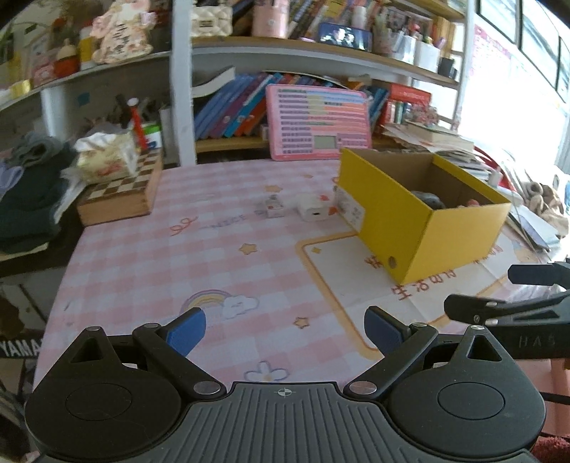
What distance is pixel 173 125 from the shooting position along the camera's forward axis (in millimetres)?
591

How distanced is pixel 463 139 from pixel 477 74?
0.814 m

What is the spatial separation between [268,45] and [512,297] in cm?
76.8

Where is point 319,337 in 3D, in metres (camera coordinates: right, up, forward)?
(0.035, -0.095, 0.264)

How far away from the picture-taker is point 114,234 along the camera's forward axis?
0.381 meters

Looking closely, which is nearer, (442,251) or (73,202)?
(442,251)

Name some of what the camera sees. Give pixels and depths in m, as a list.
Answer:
- white charger-like block [314,211]: 0.431 m
- bookshelf [182,82]: 0.492 m
- small grey-and-red cube [274,208]: 0.437 m
- pink checked tablecloth [150,264]: 0.333 m
- tissue pack [103,157]: 0.397 m
- pink keyboard-like toy [319,123]: 0.673 m

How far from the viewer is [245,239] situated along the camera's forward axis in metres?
0.391

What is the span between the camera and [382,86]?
79.8 cm

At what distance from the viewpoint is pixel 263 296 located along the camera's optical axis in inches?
12.04

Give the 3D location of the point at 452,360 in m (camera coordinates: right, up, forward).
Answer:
(0.051, -0.035, 0.064)

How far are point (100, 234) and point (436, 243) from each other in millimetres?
516

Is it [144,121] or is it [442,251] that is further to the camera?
[144,121]

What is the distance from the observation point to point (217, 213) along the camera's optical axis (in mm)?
444

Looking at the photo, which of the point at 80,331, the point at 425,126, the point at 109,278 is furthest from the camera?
the point at 425,126

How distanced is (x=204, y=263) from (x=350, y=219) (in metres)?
0.242

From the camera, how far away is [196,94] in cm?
55.2

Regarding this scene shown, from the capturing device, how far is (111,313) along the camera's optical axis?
260 millimetres
